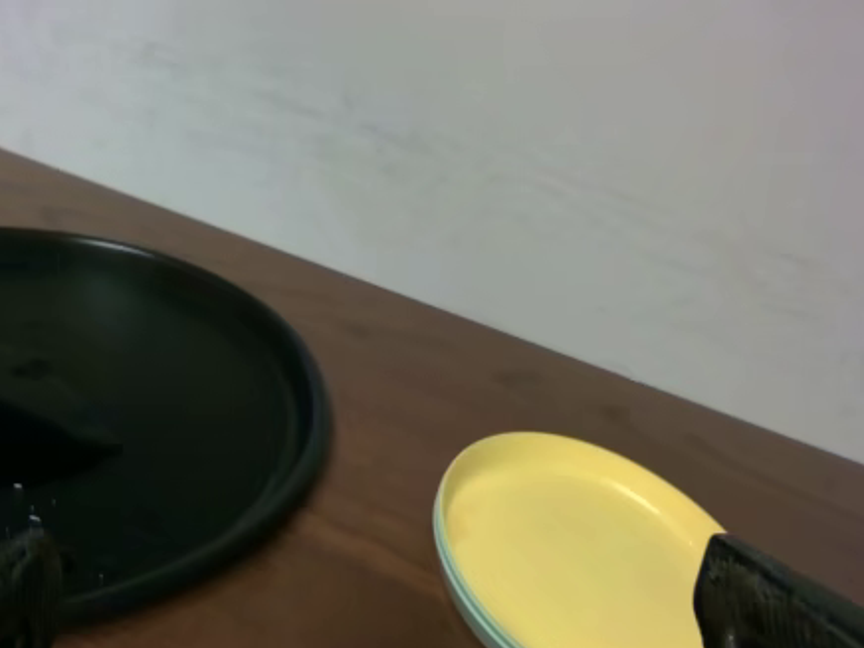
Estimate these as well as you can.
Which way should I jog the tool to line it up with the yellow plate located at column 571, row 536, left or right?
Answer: right
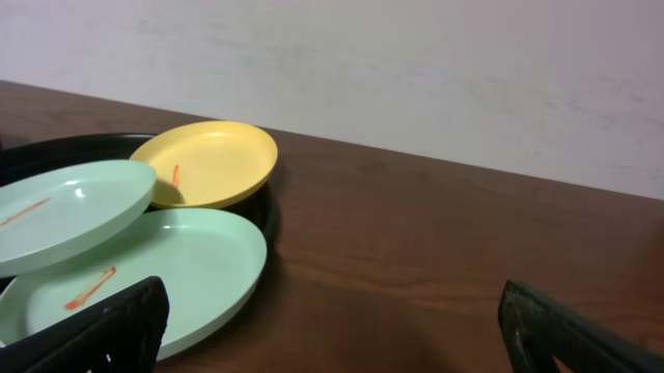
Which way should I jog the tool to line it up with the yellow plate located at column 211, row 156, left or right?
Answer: left
